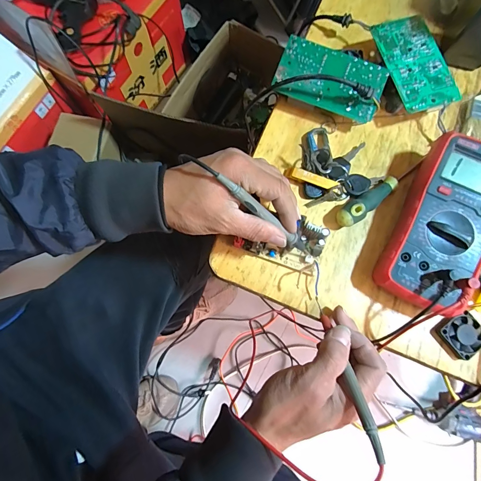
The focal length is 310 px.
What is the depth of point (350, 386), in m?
0.28
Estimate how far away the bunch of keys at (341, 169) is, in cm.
36.6
